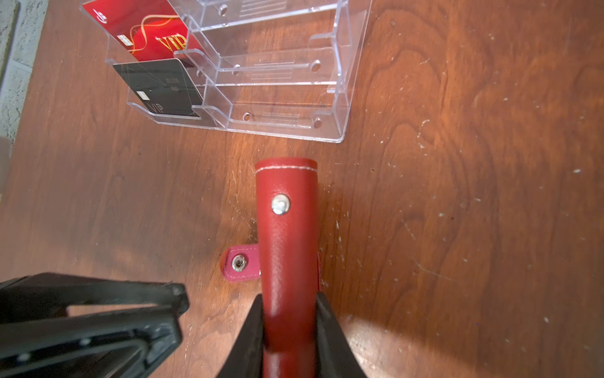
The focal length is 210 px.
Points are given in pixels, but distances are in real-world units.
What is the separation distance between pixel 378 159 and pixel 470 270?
7.0 cm

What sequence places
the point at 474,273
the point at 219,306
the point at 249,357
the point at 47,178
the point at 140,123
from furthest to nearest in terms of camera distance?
the point at 47,178, the point at 140,123, the point at 219,306, the point at 474,273, the point at 249,357

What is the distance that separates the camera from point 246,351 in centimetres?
6.3

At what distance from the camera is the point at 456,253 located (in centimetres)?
10.9

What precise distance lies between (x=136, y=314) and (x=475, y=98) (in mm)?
193

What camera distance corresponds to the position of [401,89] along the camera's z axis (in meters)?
0.130

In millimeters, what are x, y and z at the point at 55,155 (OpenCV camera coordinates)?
(-354, -41, 322)

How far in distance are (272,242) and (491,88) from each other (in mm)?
136

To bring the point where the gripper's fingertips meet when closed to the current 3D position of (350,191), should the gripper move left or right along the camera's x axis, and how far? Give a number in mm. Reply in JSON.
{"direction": "right", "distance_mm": 40}

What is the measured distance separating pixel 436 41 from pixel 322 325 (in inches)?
6.11

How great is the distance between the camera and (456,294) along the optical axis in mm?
107

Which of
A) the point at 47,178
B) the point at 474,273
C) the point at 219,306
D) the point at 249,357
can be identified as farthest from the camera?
the point at 47,178

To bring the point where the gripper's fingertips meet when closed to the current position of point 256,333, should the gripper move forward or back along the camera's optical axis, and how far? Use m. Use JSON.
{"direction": "back", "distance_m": 0.025}

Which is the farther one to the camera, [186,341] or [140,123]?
[140,123]

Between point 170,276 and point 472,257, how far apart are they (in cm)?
22.0

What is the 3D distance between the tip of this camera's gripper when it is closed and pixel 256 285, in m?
0.066

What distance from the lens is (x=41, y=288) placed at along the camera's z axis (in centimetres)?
10.5

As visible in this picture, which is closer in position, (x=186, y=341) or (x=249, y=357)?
(x=249, y=357)

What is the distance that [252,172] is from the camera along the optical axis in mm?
167

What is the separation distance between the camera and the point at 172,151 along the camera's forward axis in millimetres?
210

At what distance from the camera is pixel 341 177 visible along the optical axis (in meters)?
0.138

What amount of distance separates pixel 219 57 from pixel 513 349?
0.229 meters

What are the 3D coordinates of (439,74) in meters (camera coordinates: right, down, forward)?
(0.087, -0.059, 0.123)

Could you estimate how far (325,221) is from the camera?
13.9cm

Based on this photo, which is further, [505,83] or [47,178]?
[47,178]

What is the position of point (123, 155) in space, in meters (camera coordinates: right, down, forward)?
(-0.192, -0.031, 0.246)

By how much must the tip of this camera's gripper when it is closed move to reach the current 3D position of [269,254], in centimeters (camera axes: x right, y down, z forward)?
(-0.6, -2.8, -2.1)
